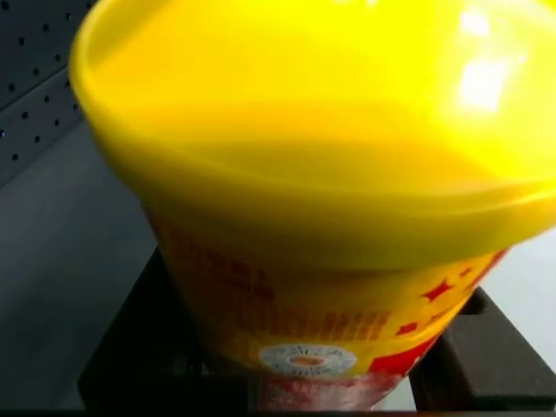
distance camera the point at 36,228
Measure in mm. 280
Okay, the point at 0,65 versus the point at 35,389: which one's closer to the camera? point at 35,389
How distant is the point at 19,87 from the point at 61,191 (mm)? 88
